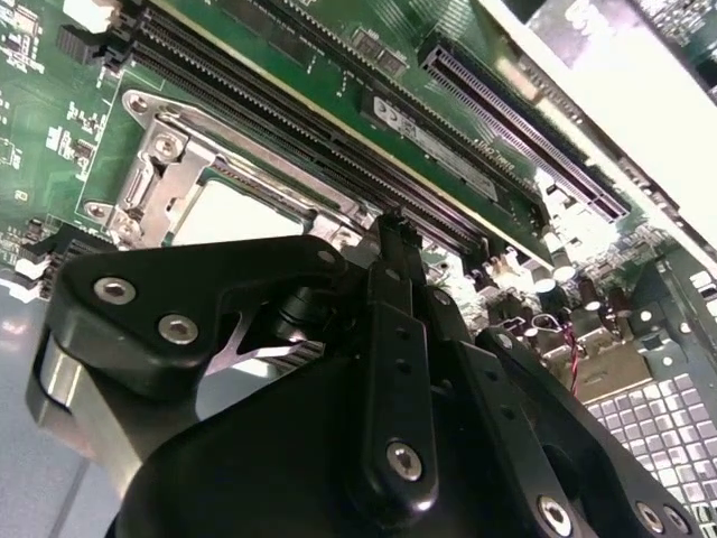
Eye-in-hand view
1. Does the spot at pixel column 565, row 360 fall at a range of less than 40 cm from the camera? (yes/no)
Yes.
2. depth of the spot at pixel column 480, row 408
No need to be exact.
About 8 cm.
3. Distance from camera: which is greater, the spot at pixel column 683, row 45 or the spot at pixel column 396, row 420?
The spot at pixel column 683, row 45.
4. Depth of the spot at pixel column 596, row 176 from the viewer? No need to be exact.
About 14 cm.
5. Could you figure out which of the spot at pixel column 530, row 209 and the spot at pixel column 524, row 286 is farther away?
The spot at pixel column 524, row 286.
